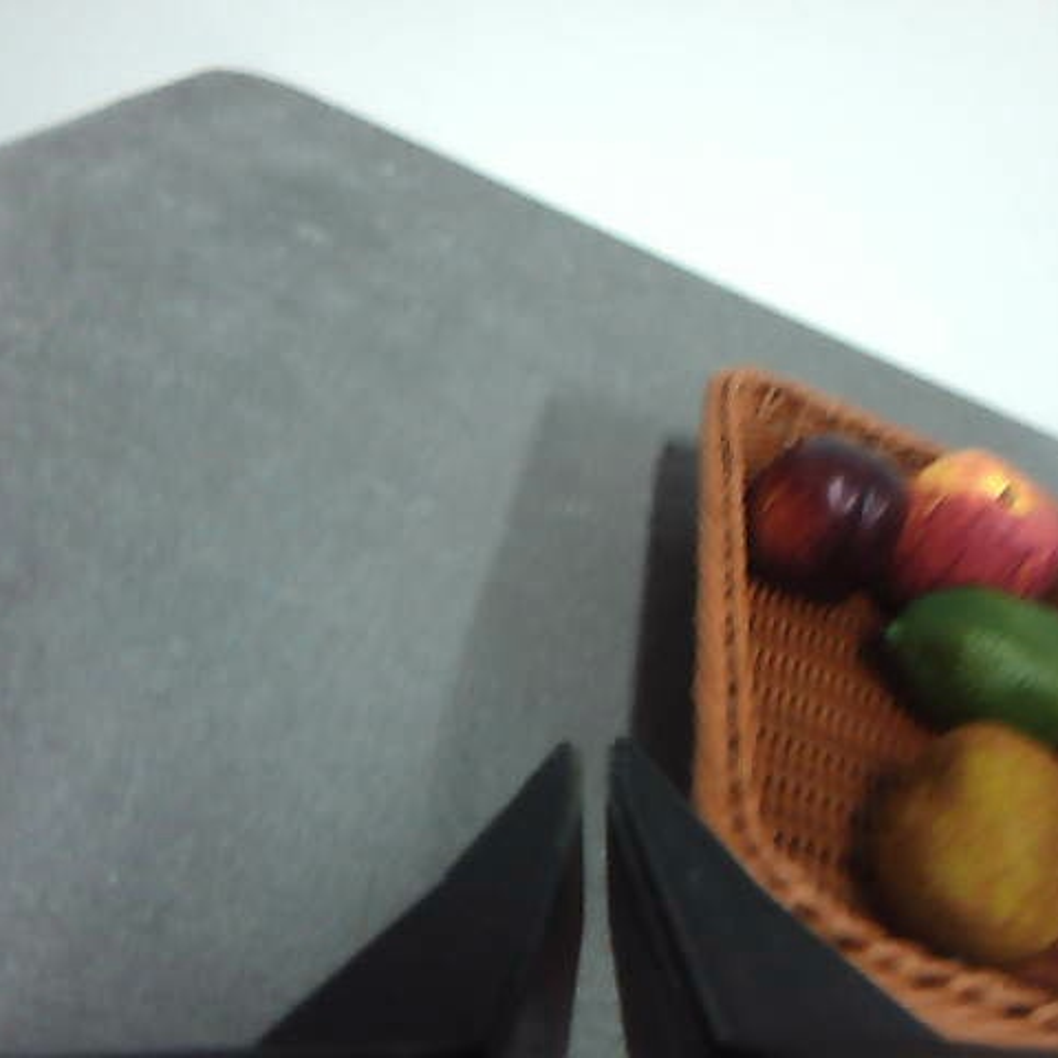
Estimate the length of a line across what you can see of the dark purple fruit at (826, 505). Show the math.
Real size ≈ 6.1 cm
Opposite edges: (795, 589), (850, 442)
Apparent size = √((850 - 795)² + (589 - 442)²) = 157 px
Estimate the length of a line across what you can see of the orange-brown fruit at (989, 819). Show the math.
Real size ≈ 6.9 cm
Opposite edges: (928, 942), (1030, 739)
Apparent size = √((1030 - 928)² + (942 - 739)²) = 227 px
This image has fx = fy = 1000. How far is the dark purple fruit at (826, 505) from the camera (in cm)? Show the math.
Distance = focal length × real size / apparent size = 1000 × 6.1 / 157 = 38.9 cm
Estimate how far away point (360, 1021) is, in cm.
7.0
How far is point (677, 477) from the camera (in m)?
0.469
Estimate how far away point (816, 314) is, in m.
0.735
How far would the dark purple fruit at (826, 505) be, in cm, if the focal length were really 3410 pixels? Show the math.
Distance = focal length × real size / apparent size = 3410 × 6.1 / 157 = 132.5 cm
